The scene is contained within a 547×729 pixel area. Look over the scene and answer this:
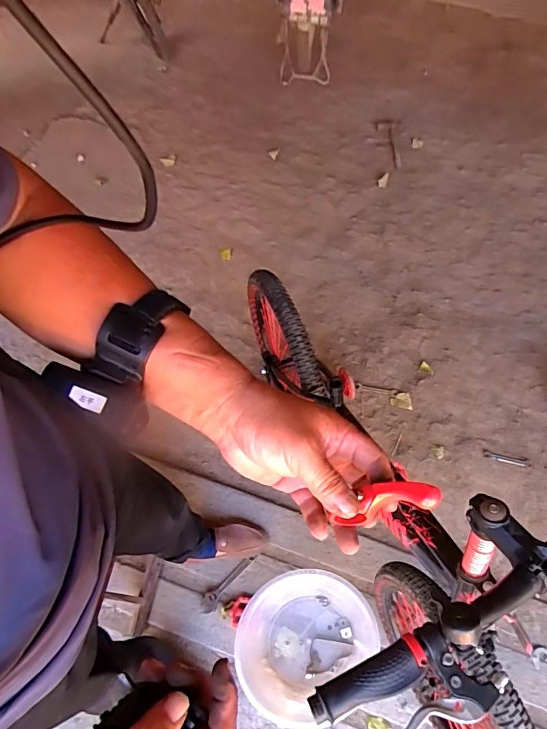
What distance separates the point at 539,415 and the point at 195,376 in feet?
4.506

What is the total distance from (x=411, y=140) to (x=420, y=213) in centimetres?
46.3

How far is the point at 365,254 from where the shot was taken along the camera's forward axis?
178.3cm

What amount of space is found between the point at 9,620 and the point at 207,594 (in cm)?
95.1

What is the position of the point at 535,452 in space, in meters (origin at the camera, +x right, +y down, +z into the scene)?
(0.850, 0.288, 1.261)

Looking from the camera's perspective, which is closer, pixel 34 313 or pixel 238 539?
pixel 34 313

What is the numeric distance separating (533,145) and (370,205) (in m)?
0.777

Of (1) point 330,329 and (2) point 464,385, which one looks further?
(1) point 330,329

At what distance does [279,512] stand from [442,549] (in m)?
0.699

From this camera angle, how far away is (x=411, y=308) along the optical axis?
1656 mm

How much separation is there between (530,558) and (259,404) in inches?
12.80

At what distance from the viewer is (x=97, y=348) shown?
333 mm

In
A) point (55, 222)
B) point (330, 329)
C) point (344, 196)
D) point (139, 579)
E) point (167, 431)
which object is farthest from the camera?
point (344, 196)

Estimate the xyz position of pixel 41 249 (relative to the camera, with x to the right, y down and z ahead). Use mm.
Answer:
(-149, -69, 331)

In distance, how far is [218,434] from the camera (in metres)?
0.333

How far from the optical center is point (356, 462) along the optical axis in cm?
33.3

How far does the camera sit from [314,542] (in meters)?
1.168

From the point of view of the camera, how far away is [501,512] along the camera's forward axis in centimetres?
42.3

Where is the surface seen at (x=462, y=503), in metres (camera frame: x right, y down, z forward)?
(0.579, 0.429, 1.189)

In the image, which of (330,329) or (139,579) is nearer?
(139,579)

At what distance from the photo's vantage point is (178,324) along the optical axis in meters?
0.342

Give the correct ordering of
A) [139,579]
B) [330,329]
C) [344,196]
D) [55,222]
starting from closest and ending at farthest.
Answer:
[55,222] < [139,579] < [330,329] < [344,196]

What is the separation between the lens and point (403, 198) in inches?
75.77
